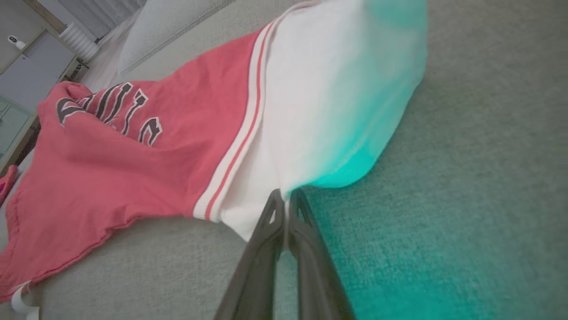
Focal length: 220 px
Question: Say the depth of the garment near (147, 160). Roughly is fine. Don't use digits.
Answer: One hundred fifty-two millimetres

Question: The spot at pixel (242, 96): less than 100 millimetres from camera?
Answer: No

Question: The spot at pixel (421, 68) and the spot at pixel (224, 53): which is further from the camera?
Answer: The spot at pixel (224, 53)

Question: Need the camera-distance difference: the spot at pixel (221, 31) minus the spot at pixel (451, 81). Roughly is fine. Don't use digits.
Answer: One hundred thirty-one millimetres

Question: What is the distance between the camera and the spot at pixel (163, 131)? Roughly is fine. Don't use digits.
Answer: One hundred sixty-six millimetres

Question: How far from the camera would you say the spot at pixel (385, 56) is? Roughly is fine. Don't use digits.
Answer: Ninety-four millimetres

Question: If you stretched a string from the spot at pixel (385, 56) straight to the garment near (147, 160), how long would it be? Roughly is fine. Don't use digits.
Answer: One hundred fifty-seven millimetres

